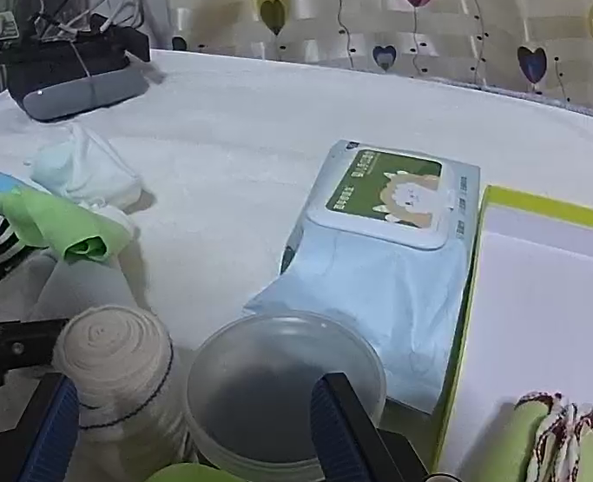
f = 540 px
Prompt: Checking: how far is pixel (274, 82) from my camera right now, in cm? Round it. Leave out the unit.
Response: 53

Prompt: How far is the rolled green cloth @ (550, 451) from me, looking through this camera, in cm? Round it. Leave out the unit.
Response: 16

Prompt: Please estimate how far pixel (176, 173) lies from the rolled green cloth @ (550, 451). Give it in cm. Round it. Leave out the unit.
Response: 32

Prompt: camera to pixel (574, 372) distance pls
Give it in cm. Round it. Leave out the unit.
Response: 24

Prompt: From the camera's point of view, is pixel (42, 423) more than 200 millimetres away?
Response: no

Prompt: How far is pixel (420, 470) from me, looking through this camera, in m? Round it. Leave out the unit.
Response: 0.09

